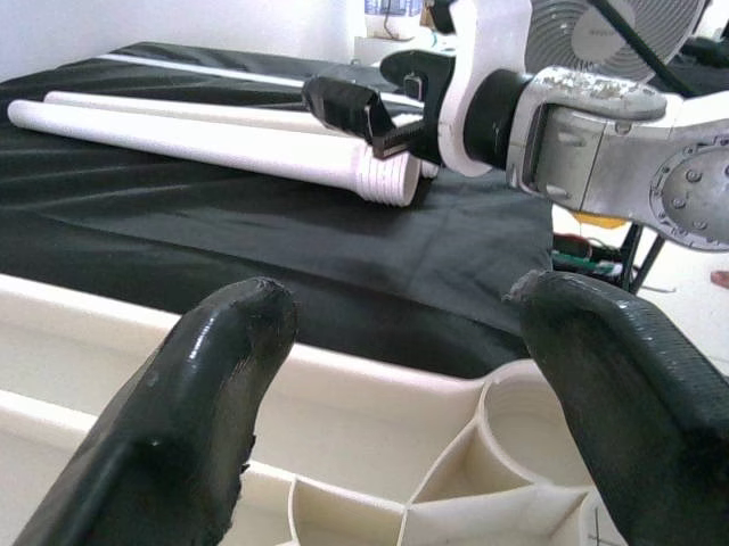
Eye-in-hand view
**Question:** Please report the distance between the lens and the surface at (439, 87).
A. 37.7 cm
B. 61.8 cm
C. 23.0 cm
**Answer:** C. 23.0 cm

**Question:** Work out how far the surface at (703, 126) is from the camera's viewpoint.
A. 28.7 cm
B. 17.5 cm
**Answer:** B. 17.5 cm

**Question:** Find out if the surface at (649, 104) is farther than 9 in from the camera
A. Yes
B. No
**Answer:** B. No

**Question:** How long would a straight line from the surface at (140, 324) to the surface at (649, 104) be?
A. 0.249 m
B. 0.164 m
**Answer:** A. 0.249 m

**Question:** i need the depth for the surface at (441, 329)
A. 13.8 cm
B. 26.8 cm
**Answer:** B. 26.8 cm

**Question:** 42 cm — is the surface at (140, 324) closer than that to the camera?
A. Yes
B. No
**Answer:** A. Yes

